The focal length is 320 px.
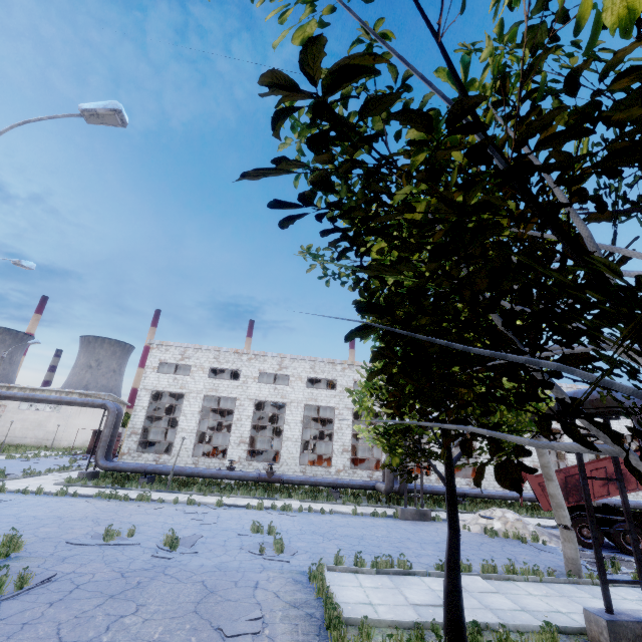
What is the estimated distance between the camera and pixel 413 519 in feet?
58.9

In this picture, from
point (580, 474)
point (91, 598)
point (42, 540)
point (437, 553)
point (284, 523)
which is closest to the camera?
point (91, 598)

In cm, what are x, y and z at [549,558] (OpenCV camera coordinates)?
(922, 958, 1297)

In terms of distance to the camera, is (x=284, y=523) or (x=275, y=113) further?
(x=284, y=523)

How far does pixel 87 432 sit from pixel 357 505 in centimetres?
4931

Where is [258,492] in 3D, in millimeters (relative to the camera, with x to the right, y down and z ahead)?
(-4221, 11514, 21609)

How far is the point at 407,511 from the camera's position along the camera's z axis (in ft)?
59.3

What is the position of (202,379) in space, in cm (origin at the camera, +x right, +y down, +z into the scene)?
(-1078, 532, 2911)

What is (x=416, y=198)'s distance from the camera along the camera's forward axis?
8.44 feet

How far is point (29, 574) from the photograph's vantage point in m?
7.41

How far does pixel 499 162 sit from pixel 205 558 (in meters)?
12.4

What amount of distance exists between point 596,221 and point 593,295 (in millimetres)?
1120

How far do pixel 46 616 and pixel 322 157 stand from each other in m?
9.72

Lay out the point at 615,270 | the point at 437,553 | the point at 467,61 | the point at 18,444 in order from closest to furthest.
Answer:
1. the point at 615,270
2. the point at 467,61
3. the point at 437,553
4. the point at 18,444

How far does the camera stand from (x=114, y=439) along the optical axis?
23.8 metres

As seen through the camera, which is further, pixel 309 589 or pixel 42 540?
pixel 42 540

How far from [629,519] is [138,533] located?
49.2 feet

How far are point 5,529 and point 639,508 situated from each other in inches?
1553

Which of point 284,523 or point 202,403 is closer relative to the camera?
point 284,523

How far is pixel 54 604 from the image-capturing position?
6703 mm

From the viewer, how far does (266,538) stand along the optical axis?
12.5 metres

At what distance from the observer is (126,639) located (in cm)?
577

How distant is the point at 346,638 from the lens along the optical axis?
6.00m
